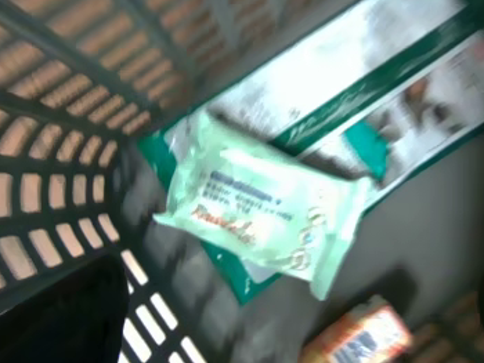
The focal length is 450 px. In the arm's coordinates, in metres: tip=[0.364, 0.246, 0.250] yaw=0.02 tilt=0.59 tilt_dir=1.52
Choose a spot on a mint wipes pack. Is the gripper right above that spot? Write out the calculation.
Mint wipes pack: at (256, 203)
Going straight down, the gripper lands at: (285, 211)
Error right in the picture ≈ -0.019 m
Error up in the picture ≈ 0.005 m
Picture right, in the arm's axes = (cos(yaw), sin(yaw)) = (cos(0.02), sin(0.02)) = (1.000, 0.020)
Picture up, in the arm's axes = (-sin(yaw), cos(yaw)) = (-0.020, 1.000)
Move = error right × picture right + error up × picture up = -0.019 × (1.000, 0.020) + 0.005 × (-0.020, 1.000) = (-0.019, 0.005) m
New position = tip + move = (0.364, 0.246) + (-0.019, 0.005) = (0.345, 0.251) m
Length of the move = √((-0.019)² + 0.005²) = 0.01965 m
Lined up (within 0.02 m)? 0.01965 < 0.02, so yes
